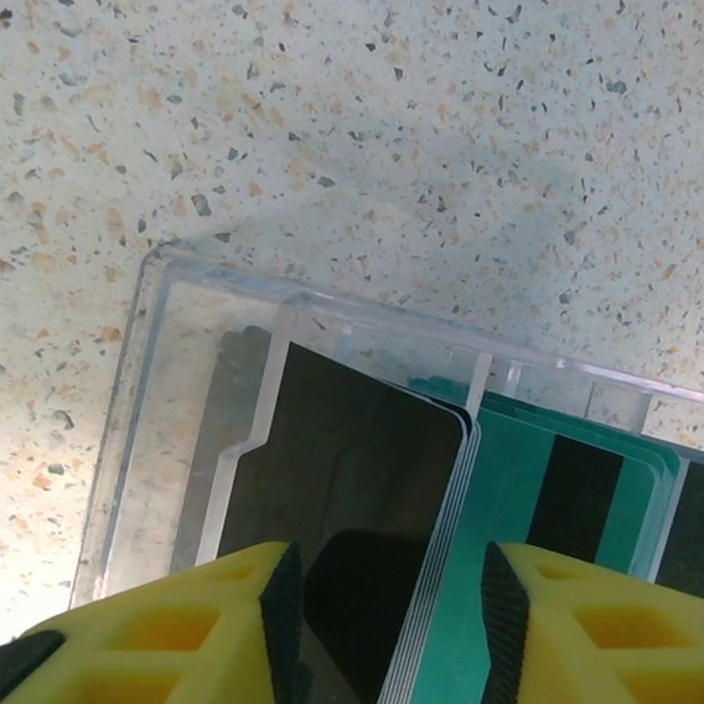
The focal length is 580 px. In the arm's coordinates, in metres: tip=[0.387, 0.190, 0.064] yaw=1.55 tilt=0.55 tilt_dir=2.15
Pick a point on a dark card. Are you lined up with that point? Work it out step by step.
Dark card: pixel (355, 456)
Spot straight below the gripper: (393, 571)
Offset right in the image ~ -0.002 m
Offset up in the image ~ 0.017 m
Image right, in the arm's axes = (cos(yaw), sin(yaw)) = (cos(1.55), sin(1.55)) = (0.021, 1.000)
Image up, in the arm's axes = (-sin(yaw), cos(yaw)) = (-1.000, 0.021)
Move = offset right * image right + offset up * image up = -0.002 * (0.021, 1.000) + 0.017 * (-1.000, 0.021) = (-0.017, -0.002) m
New position = tip + move = (0.387, 0.190) + (-0.017, -0.002) = (0.370, 0.188) m
Length of the move = sqrt((-0.017)**2 + (-0.002)**2) = 0.017 m
Lined up (within 0.02 m)? 0.017 < 0.02, so yes
